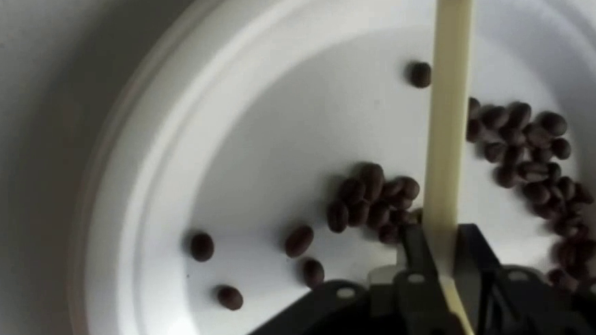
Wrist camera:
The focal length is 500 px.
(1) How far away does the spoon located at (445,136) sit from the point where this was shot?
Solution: 0.146 meters
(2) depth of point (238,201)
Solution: 0.165 meters
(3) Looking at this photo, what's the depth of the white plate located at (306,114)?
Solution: 0.164 meters
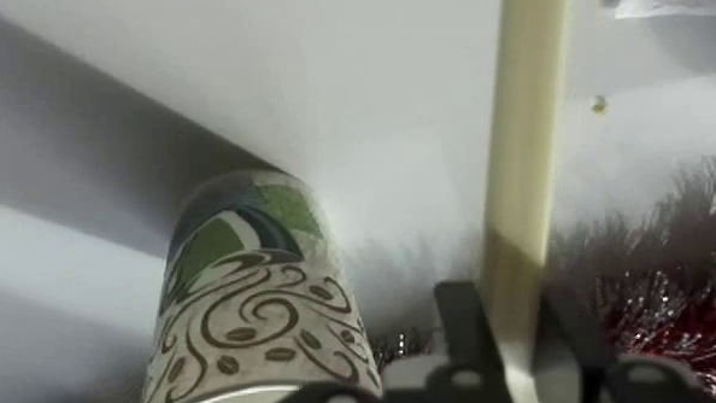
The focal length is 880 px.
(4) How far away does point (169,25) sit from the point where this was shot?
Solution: 0.285 meters
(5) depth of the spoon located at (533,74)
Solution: 0.149 meters
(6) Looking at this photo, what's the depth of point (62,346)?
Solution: 0.374 meters
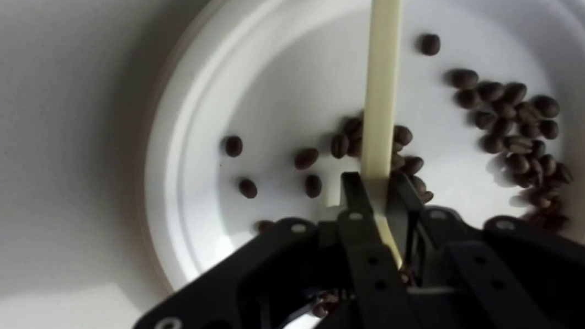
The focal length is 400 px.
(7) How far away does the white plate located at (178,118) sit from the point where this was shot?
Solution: 0.157 meters
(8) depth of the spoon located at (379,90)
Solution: 0.146 meters
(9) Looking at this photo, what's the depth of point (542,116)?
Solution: 0.181 meters
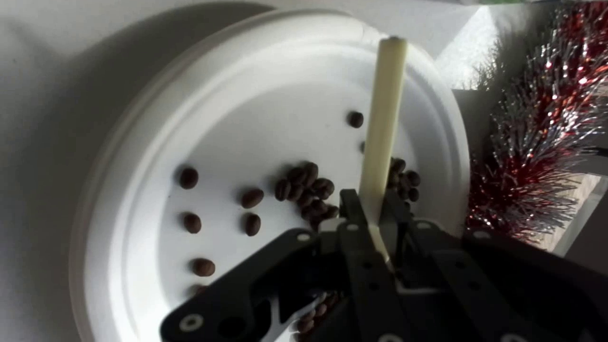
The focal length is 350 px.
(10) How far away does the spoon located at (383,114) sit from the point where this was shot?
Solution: 0.140 meters
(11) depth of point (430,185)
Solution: 0.237 meters
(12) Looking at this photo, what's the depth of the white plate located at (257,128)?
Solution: 0.163 meters
